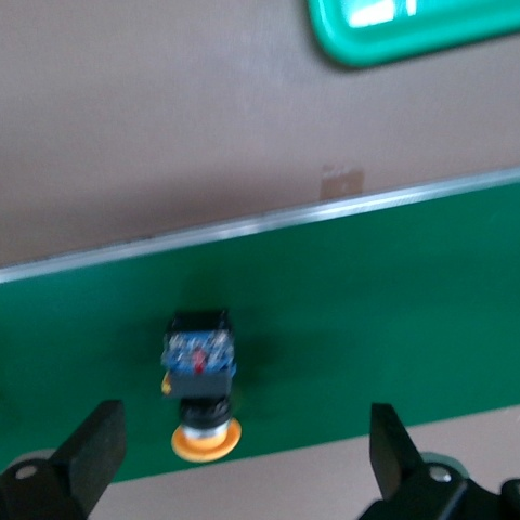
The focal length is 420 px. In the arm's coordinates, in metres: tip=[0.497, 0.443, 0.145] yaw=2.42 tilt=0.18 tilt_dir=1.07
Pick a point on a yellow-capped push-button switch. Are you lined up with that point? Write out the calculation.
Yellow-capped push-button switch: at (199, 379)
Going straight down, the gripper lands at: (253, 325)
Gap right in the image ≈ -0.028 m
Gap up in the image ≈ -0.018 m
Image right, in the arm's axes = (cos(yaw), sin(yaw)) = (cos(2.42), sin(2.42)) = (-0.751, 0.661)
Image up, in the arm's axes = (-sin(yaw), cos(yaw)) = (-0.661, -0.751)
Move = gap right · image right + gap up · image up = -0.028 · (-0.751, 0.661) + (-0.018) · (-0.661, -0.751) = (0.033, -0.005) m
New position = tip + move = (0.497, 0.443) + (0.033, -0.005) = (0.530, 0.438) m
Distance to move = √(0.033² + (-0.005)²) = 0.033 m
Lined up (within 0.02 m)? 0.033 ≥ 0.02, so no
